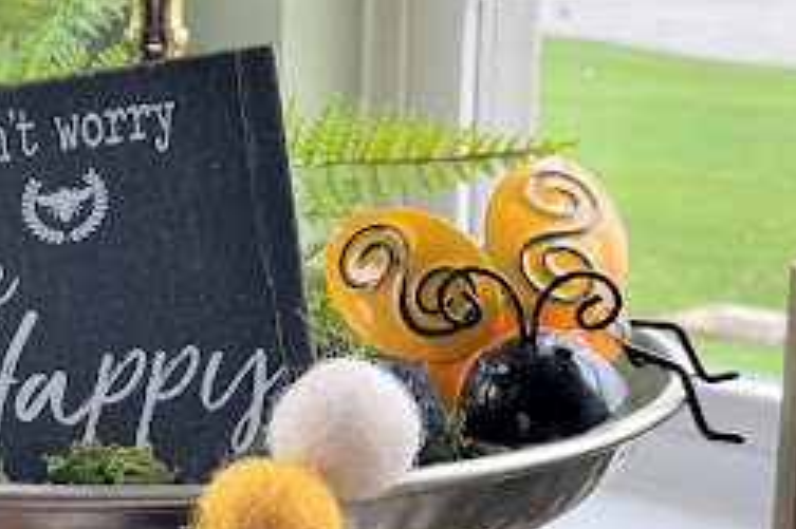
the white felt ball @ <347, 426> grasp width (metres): 0.033
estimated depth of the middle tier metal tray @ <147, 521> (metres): 0.486
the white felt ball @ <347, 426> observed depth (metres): 0.475
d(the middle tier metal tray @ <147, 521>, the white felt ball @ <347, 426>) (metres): 0.051
